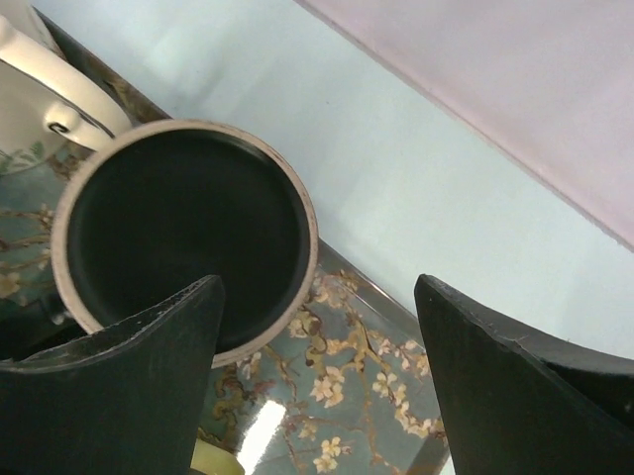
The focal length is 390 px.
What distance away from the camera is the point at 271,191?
16.6 centimetres

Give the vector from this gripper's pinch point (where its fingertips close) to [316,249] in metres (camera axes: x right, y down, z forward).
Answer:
(-0.001, -0.013, 0.019)

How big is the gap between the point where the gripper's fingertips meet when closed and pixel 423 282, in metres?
0.039

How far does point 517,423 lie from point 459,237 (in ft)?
0.829

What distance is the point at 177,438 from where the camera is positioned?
10.3 cm

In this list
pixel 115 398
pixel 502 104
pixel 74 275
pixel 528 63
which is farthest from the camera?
pixel 502 104

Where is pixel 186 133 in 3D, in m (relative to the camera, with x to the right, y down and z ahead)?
(-0.056, -0.045, 0.162)

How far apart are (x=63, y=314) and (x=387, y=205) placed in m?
0.223

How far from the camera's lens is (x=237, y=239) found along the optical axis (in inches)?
6.30

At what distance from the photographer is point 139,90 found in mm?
273

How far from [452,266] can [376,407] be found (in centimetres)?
12.2

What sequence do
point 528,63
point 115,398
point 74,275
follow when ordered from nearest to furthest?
point 115,398, point 74,275, point 528,63

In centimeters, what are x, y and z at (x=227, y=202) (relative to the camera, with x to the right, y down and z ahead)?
(-3.9, -1.6, 16.1)

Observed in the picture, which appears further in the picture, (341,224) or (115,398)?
(341,224)

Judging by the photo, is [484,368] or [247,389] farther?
[247,389]

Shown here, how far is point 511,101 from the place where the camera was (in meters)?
0.288

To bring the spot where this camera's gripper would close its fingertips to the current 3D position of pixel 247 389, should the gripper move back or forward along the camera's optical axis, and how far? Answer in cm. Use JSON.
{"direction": "forward", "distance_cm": 10.6}

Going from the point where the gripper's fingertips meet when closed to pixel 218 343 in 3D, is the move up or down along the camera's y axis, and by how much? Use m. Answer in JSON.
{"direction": "down", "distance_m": 0.024}

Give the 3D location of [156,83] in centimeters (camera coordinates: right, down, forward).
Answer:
(-11.9, -11.2, 27.6)

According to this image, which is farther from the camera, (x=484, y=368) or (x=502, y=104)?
(x=502, y=104)

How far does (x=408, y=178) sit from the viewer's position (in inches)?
12.25

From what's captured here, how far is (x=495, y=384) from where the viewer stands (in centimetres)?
8.4

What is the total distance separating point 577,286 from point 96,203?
0.365 metres

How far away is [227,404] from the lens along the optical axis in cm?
25.1

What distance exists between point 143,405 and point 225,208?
0.092m

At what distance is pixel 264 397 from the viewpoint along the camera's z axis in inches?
10.15
